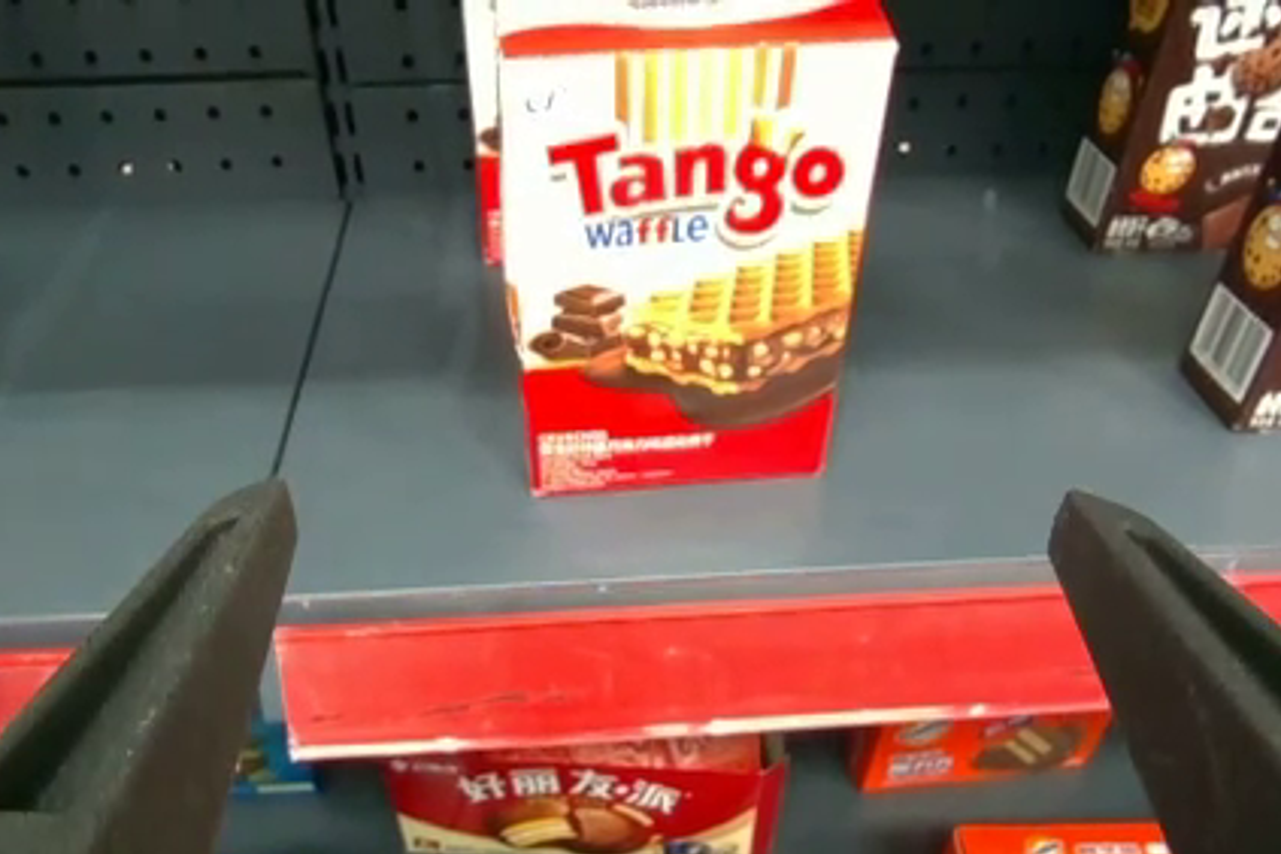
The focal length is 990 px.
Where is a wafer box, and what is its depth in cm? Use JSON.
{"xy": [691, 119], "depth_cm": 24.4}
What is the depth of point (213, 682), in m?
0.10
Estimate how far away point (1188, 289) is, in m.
0.40
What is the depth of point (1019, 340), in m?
0.38
